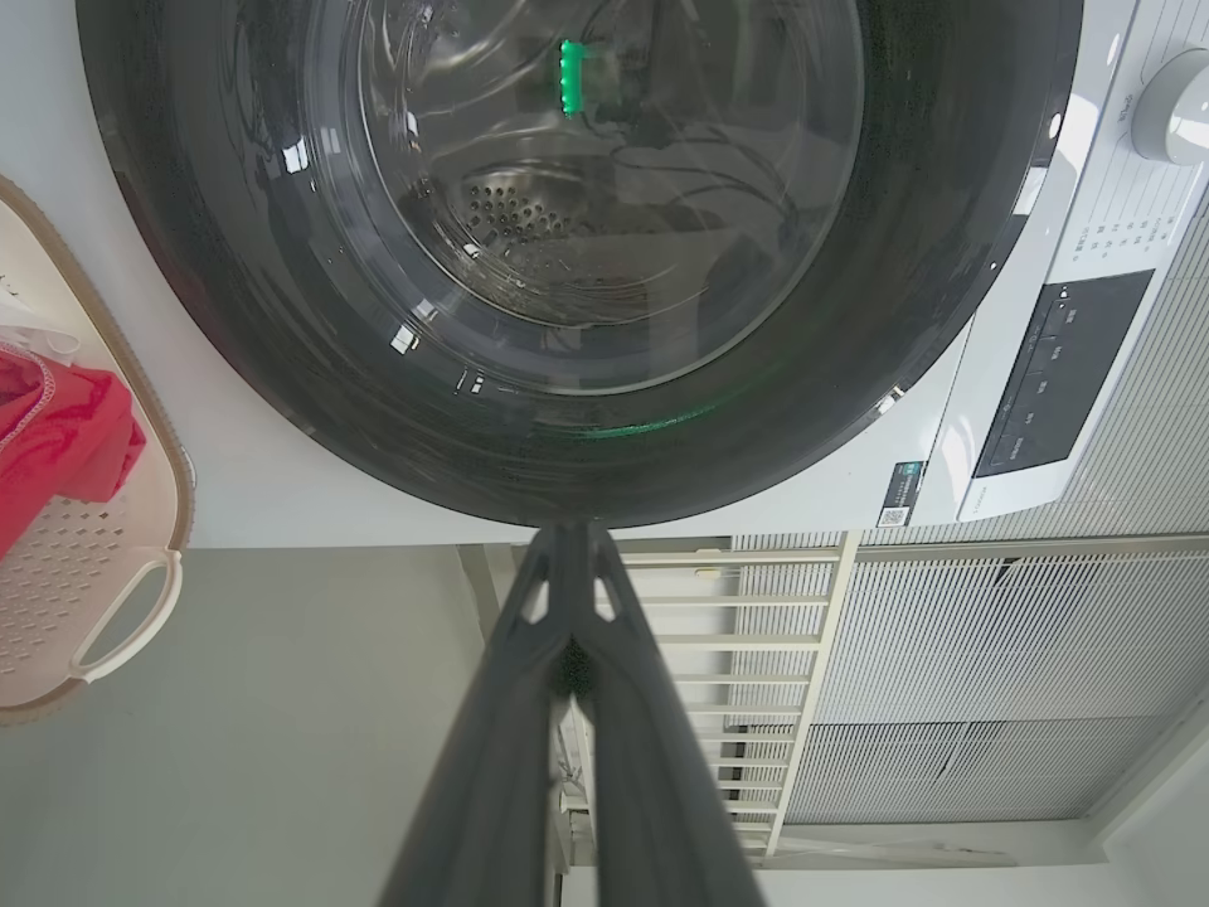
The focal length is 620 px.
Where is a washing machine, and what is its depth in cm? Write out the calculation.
Location: (661, 266)
Endpoints: (161, 270), (1165, 270)
Apparent span = 1165 - 161 = 1004 px
Physical span ≈ 60.8 cm
Distance = focal length · physical span / apparent span = 620 · 60.8 / 1004 = 37.5 cm
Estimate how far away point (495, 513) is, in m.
0.43
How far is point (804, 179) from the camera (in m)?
0.35
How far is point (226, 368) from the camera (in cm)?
43.1
